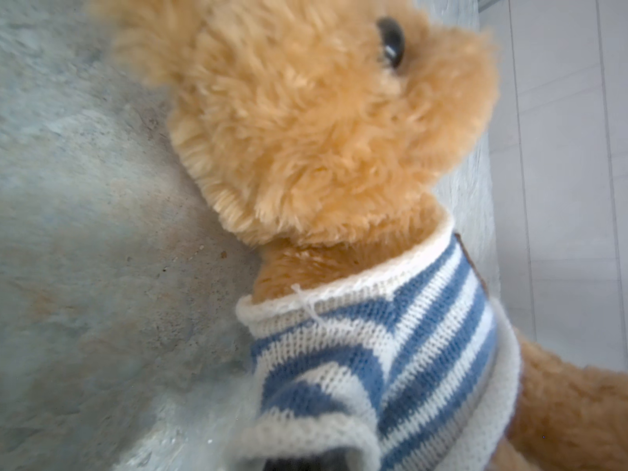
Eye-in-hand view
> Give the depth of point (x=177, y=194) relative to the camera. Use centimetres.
About 11.9 cm from the camera.
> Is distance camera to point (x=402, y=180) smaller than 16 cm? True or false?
True.
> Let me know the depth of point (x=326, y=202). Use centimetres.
About 8.7 cm from the camera.
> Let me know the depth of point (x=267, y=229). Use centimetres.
Roughly 9.4 cm from the viewpoint.
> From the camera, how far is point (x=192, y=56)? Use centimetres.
It's 7.9 cm away.
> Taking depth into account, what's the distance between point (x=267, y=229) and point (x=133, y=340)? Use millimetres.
Just about 69 mm.
